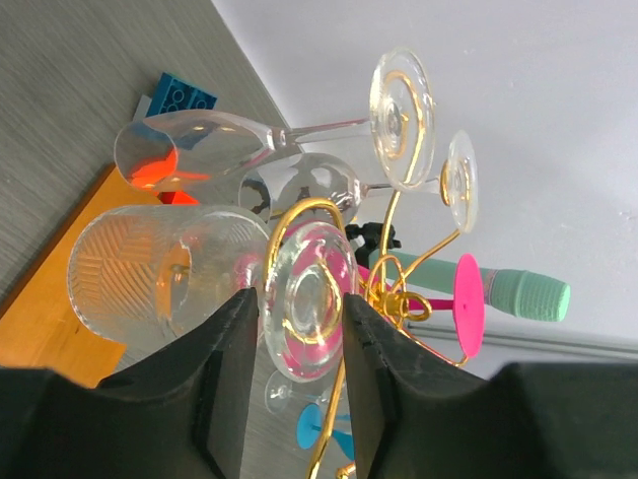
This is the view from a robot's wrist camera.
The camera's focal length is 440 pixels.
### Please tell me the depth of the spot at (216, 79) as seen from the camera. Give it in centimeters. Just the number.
58

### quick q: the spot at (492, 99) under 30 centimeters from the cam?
no

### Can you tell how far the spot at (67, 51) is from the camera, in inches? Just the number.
16

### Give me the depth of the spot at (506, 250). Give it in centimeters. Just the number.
83

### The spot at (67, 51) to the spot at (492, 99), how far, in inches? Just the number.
20

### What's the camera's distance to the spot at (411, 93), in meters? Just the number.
0.22

